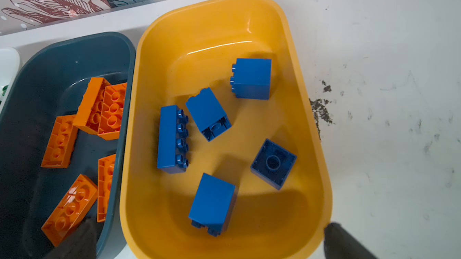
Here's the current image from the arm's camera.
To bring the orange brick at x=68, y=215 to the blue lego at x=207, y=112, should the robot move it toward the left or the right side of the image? Right
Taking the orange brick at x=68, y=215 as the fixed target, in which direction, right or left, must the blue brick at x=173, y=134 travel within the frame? Left
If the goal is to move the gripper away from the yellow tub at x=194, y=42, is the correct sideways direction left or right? Right
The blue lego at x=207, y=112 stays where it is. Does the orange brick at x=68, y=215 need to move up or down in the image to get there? Up
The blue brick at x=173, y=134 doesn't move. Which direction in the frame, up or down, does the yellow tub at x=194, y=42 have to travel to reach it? Down
